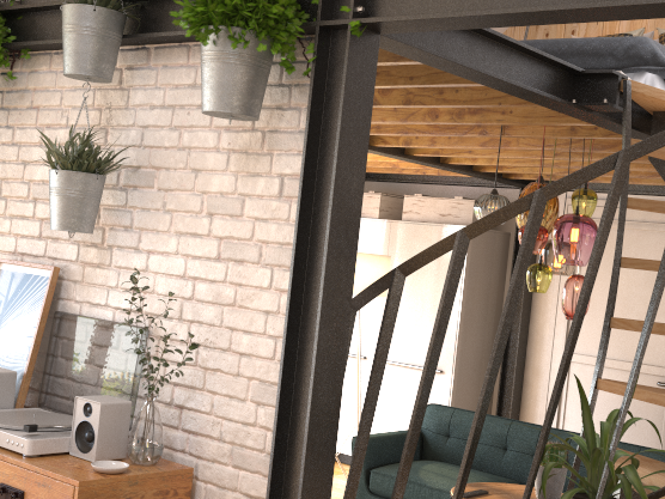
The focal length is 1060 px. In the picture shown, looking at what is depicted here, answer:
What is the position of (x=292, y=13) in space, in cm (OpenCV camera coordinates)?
(-12, -70, 318)

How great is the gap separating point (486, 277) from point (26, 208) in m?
4.53

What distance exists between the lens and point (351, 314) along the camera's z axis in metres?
3.38

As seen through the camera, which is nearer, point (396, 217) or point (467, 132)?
point (467, 132)

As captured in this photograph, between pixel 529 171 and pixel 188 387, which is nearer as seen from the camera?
pixel 188 387

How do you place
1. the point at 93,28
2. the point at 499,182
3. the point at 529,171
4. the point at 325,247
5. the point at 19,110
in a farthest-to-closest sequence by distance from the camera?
the point at 499,182 → the point at 529,171 → the point at 19,110 → the point at 93,28 → the point at 325,247

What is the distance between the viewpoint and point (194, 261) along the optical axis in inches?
140

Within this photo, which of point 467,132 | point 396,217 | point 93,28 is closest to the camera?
point 93,28

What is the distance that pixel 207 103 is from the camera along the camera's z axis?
3.18 m

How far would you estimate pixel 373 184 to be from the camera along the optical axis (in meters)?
9.26

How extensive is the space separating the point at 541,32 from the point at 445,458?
3.48 metres

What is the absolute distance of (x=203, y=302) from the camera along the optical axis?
351cm

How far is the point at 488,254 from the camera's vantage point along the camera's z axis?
26.5 ft

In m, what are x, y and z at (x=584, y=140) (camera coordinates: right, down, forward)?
(1.23, -0.54, 5.12)

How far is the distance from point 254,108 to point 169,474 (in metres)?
1.17

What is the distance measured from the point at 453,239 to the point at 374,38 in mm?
633

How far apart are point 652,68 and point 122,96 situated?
8.93ft

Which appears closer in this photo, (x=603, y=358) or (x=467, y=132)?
(x=603, y=358)

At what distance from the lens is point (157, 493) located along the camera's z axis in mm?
3338

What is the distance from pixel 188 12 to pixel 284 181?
0.57m

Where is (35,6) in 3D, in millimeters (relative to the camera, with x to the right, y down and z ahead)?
(-1104, -907, 4106)

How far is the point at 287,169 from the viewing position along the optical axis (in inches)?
130

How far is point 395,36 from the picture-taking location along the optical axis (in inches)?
126
